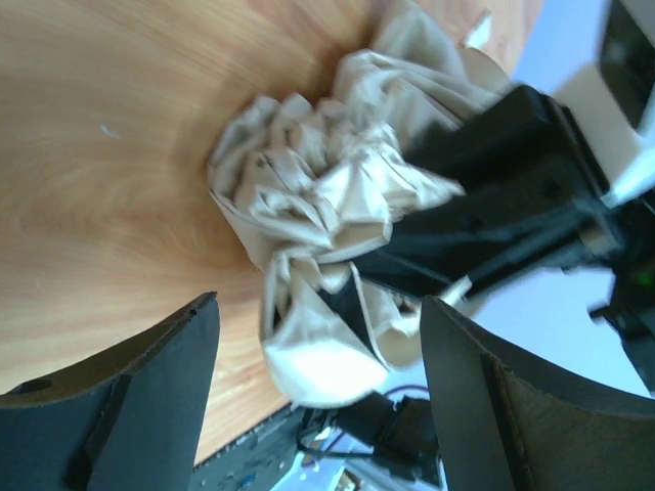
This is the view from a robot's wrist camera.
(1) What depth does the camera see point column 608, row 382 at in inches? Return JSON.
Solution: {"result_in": 27.4}
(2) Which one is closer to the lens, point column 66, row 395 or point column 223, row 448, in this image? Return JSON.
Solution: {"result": "point column 66, row 395"}
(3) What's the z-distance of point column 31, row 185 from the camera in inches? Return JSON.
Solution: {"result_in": 4.8}
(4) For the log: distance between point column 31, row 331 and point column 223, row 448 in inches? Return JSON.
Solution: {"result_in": 8.6}
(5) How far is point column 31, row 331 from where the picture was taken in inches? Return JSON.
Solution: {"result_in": 5.5}
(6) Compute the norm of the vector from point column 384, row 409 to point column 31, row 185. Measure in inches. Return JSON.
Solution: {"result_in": 18.5}
